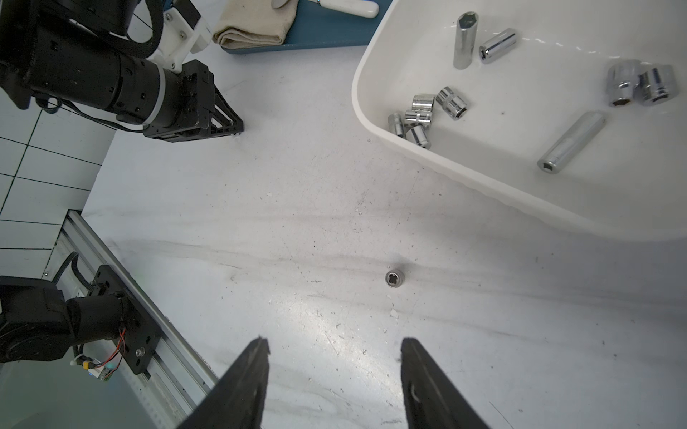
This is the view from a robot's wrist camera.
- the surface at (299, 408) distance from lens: 259 millimeters
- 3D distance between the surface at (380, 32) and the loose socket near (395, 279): 210 millimeters
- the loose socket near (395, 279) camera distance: 222 millimeters
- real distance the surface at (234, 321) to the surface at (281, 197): 161 millimeters
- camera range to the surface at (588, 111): 200 millimeters
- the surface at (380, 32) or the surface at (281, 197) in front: the surface at (380, 32)
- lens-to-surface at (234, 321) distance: 311 millimeters
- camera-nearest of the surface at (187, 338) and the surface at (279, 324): the surface at (279, 324)
